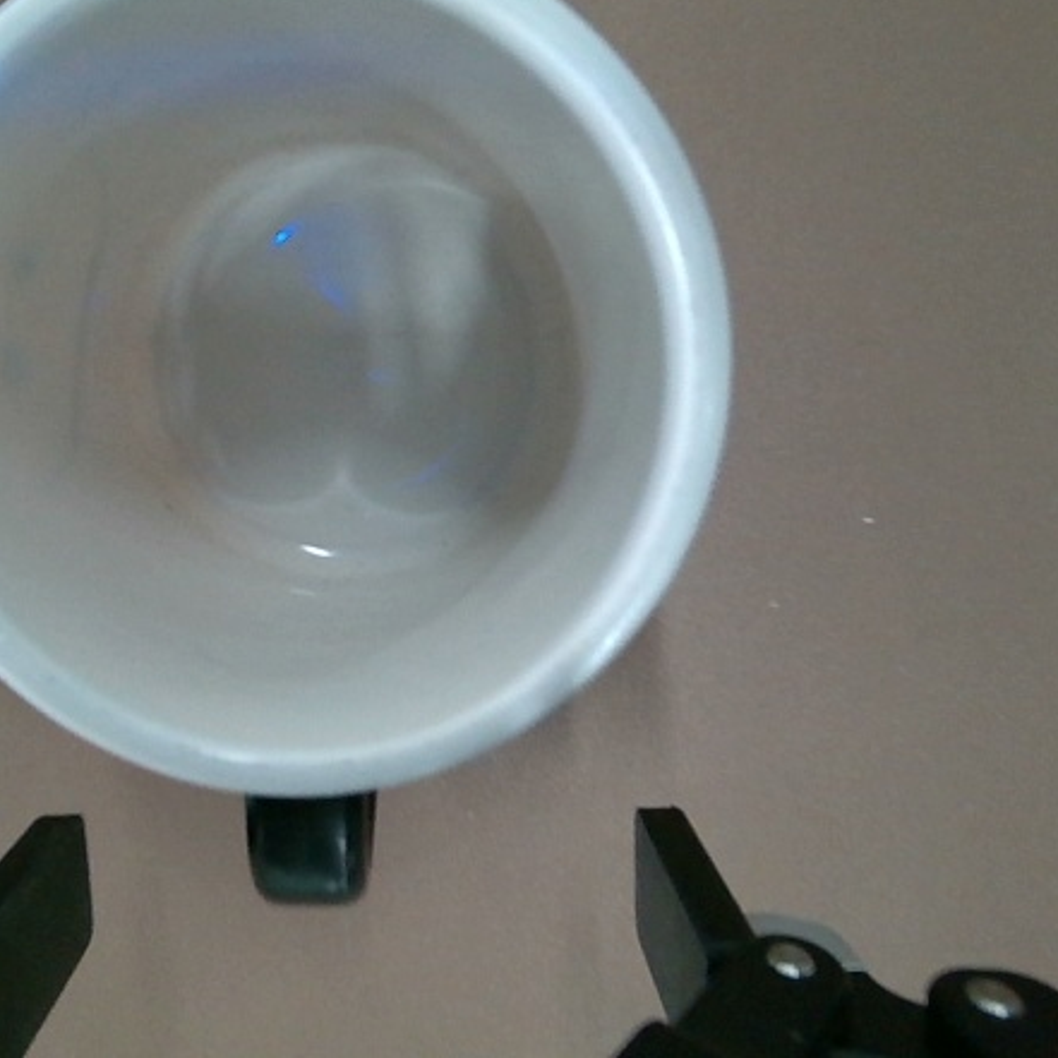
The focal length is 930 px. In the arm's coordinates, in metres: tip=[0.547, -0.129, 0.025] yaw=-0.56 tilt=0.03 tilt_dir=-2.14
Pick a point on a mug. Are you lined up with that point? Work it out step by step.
Mug: pixel (289, 320)
Where the gripper would land: (364, 823)
Gap right in the picture ≈ -0.015 m
Gap up in the picture ≈ 0.088 m
Picture right, in the arm's axes = (cos(yaw), sin(yaw)) = (cos(-0.56), sin(-0.56)) = (0.847, -0.531)
Picture up, in the arm's axes = (-sin(yaw), cos(yaw)) = (0.531, 0.847)
Move = gap right × picture right + gap up × picture up = -0.015 × (0.847, -0.531) + 0.088 × (0.531, 0.847) = (0.034, 0.083) m
Goal = tip + move = (0.547, -0.129) + (0.034, 0.083) = (0.581, -0.046) m
Length of the move = √(0.034² + 0.083²) = 0.090 m
Lined up (within 0.02 m)? 0.090 ≥ 0.02, so no
